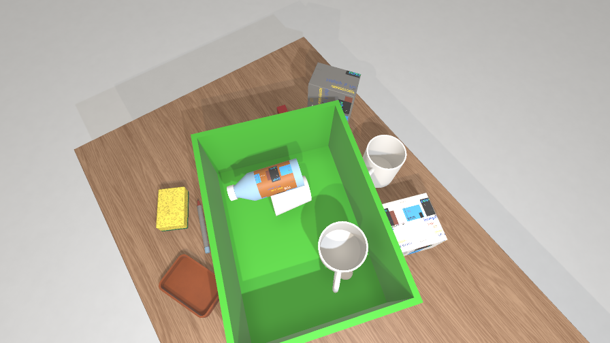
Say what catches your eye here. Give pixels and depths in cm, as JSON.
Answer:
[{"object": "bottle", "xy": [267, 182], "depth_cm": 60.5}, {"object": "mug", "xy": [342, 249], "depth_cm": 64.9}, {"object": "pen", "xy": [203, 228], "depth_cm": 69.5}, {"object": "tray", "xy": [191, 286], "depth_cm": 65.2}]

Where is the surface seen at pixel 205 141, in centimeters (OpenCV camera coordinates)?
(-19.5, -5.8, 62.7)

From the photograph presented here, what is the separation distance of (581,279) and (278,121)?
1.71 metres

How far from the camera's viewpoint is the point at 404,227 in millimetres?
630

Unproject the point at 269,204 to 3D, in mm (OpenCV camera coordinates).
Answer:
(-82, 76, 728)

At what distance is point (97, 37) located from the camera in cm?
207.7

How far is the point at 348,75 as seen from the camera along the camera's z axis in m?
0.68

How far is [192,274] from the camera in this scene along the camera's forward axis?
2.169 ft

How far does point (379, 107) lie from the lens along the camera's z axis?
1884mm

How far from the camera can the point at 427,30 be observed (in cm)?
215.8

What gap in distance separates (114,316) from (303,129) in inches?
51.38

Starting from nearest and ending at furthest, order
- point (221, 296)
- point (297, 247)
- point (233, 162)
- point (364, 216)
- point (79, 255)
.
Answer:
point (221, 296) < point (364, 216) < point (297, 247) < point (233, 162) < point (79, 255)

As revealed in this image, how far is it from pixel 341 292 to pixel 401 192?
269 millimetres

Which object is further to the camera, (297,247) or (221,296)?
(297,247)

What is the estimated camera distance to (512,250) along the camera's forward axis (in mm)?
1543

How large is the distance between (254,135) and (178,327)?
0.41m

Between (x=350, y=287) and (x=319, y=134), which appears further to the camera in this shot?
(x=319, y=134)

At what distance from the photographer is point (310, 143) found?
76.0 centimetres
